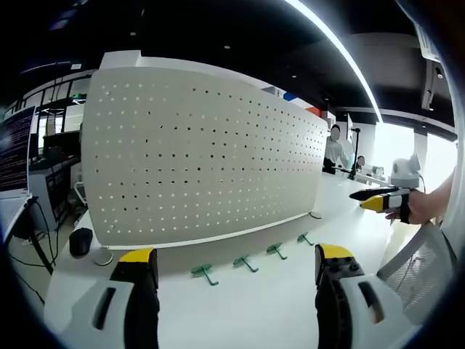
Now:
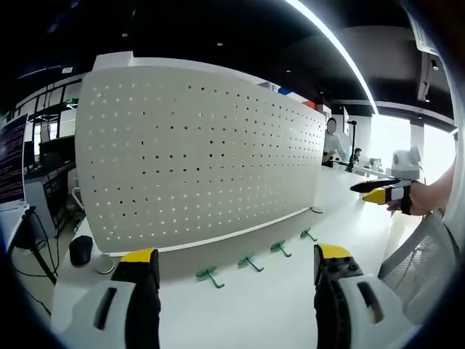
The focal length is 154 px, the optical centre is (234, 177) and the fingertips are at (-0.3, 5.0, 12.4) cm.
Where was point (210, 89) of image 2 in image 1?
[213, 92]
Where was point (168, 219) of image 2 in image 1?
[167, 216]
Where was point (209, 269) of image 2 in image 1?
[204, 267]
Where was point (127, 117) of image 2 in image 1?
[133, 116]
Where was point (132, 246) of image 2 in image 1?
[131, 240]
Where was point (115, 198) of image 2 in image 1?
[117, 193]
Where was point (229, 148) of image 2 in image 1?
[230, 150]
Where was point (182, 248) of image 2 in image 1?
[180, 245]
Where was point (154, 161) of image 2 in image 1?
[157, 159]
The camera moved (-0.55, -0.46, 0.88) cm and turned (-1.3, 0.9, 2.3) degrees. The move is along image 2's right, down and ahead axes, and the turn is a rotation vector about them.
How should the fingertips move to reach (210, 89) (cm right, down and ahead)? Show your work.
Match in image 1: (213, 92)
Lens distortion: too large to triangulate
Estimated depth ≈ 25.7 cm
Right of the camera ≈ -4.7 cm
Down from the camera ≈ -16.8 cm
Offset = (right, down, depth) − fingertips = (-4.7, -16.8, 25.7) − (-0.3, 5.0, 12.4) = (-4.4, -21.8, 13.3) cm
Is that point where the fingertips would close? no
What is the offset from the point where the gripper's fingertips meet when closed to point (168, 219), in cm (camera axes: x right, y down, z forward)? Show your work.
Match in image 1: (167, 216)
Lens distortion: small
Corrected for the turn = (167, 216) rotated by (1.3, -0.9, -2.3) degrees = (166, 215)
Disparity in y = 215 − 219 = -4 px, too small to triangulate
Estimated depth ≈ 27.9 cm
Right of the camera ≈ -13.3 cm
Down from the camera ≈ 8.3 cm
Offset = (right, down, depth) − fingertips = (-13.3, 8.3, 27.9) − (-0.3, 5.0, 12.4) = (-13.0, 3.3, 15.5) cm
Is that point where the fingertips would close? no
